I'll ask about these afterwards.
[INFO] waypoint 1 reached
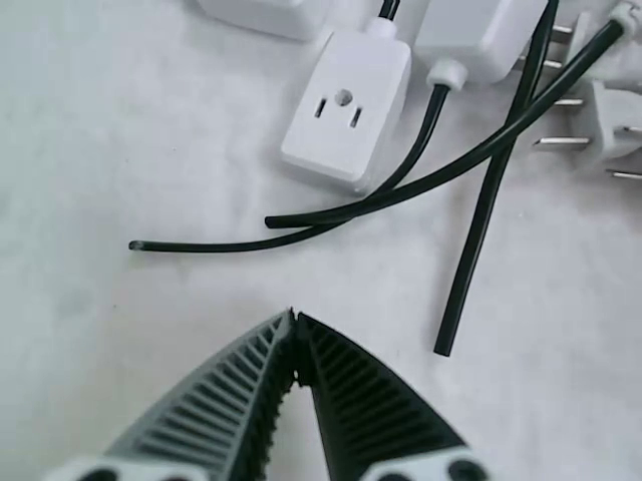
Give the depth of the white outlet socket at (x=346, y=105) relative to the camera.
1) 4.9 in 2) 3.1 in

1

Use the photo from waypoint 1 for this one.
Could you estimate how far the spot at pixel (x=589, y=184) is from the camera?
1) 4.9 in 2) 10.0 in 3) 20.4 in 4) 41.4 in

1

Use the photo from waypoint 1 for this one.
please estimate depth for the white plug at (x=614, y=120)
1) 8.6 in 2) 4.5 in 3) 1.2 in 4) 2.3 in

2

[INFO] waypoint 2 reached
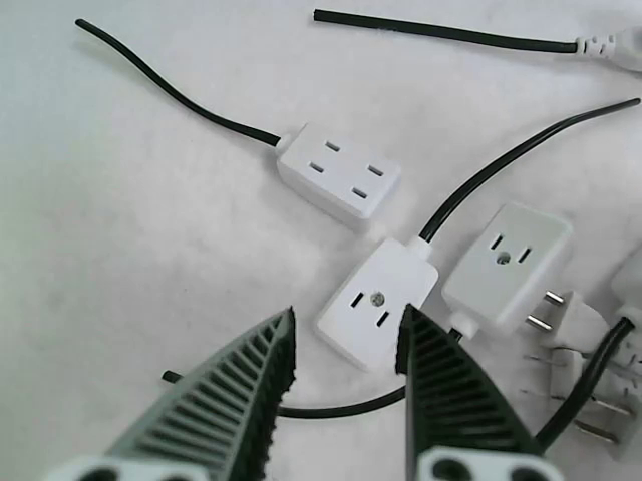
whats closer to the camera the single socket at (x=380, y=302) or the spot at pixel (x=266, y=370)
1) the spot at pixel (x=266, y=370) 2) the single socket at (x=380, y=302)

1

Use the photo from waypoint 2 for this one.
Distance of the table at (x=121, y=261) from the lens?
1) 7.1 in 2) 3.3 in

1

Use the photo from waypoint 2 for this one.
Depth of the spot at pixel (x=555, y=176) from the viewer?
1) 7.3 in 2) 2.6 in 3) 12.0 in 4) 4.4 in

1

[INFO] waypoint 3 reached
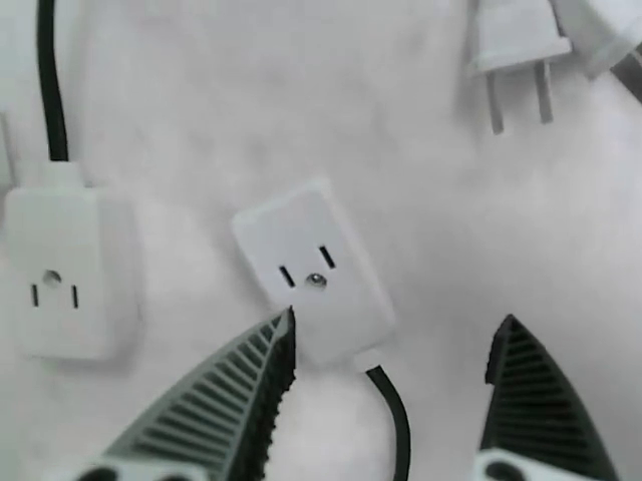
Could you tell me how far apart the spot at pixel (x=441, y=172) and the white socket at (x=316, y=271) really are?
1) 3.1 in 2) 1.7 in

2

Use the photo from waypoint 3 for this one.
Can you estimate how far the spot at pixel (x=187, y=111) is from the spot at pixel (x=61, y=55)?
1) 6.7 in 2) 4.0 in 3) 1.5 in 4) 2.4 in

3

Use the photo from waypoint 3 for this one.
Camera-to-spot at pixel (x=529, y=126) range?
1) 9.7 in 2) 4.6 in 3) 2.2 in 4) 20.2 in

2

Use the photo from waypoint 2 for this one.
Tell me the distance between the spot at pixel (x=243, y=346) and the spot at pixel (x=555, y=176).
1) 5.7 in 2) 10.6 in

1

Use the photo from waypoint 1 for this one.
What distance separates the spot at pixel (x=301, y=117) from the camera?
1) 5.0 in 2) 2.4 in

1

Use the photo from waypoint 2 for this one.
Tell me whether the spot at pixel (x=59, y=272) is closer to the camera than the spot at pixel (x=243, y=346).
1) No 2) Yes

1

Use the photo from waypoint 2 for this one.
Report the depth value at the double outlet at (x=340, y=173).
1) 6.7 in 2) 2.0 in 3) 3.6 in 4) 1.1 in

1

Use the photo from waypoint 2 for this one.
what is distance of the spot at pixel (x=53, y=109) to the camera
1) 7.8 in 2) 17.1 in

1

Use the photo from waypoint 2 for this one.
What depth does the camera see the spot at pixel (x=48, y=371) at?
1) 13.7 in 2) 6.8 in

2

